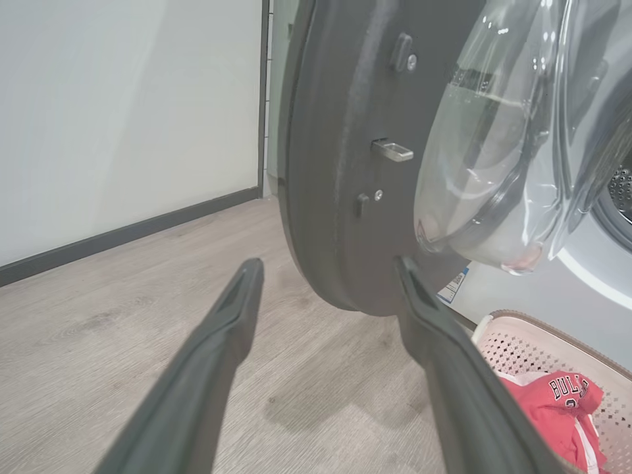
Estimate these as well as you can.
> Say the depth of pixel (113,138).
Pixel (113,138) sits about 0.728 m away.
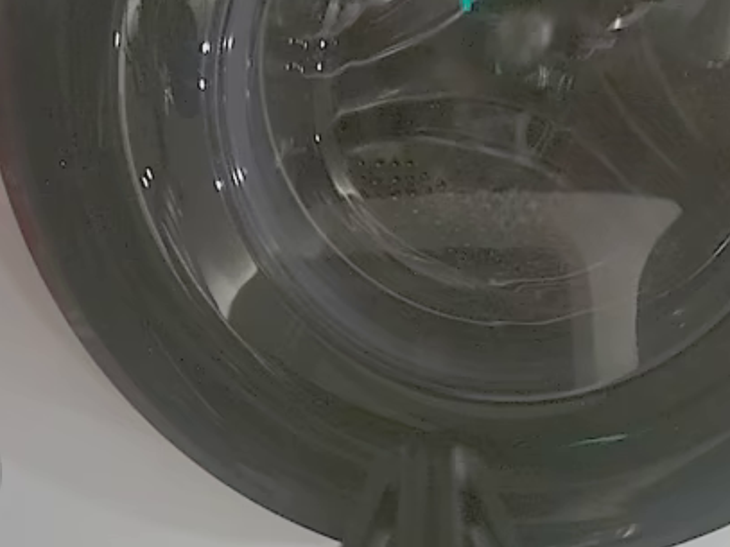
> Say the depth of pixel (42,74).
Pixel (42,74) sits about 0.454 m away.
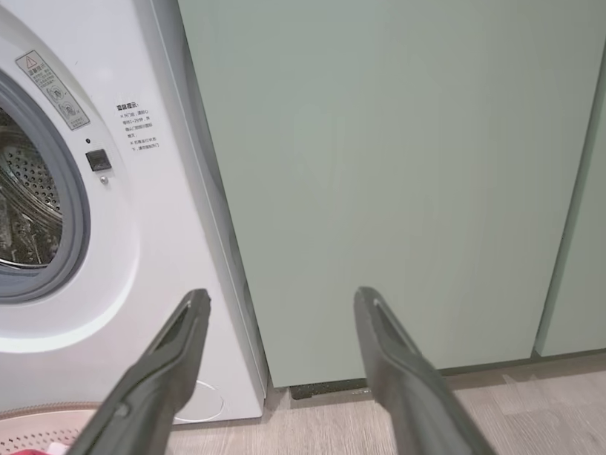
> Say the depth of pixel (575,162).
Pixel (575,162) sits about 0.441 m away.
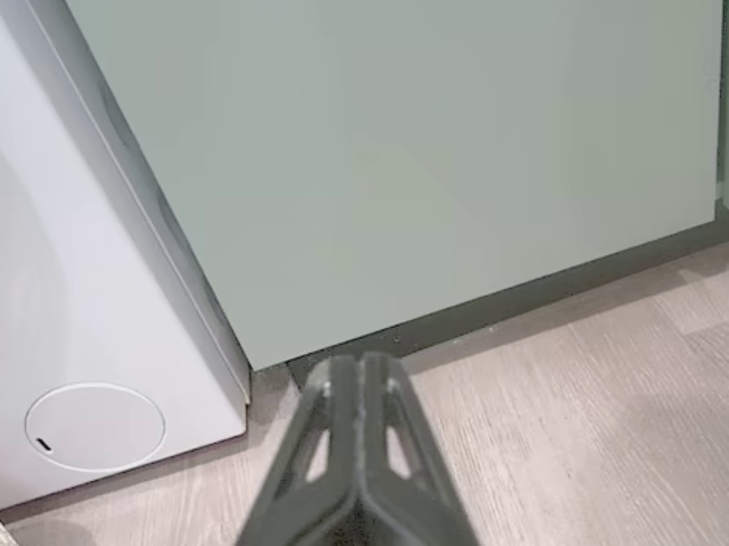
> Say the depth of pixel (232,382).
Pixel (232,382) sits about 0.668 m away.
